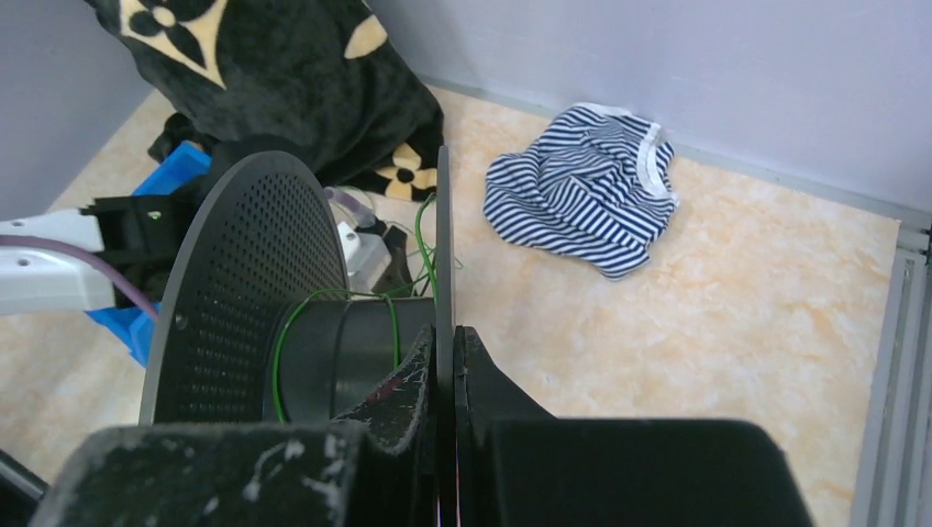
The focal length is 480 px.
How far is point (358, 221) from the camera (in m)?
0.359
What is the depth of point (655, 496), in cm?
3.0
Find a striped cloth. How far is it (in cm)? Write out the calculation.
Pixel: (580, 197)
Endpoints: (507, 154), (671, 214)
Span in pixels = sqrt((671 - 507)^2 + (214 - 154)^2) = 175 px
Real span: about 21.6 cm
Distance = focal length * real span / span in pixels = 480 * 21.6 / 175 = 59.2 cm
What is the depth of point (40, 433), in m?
0.583
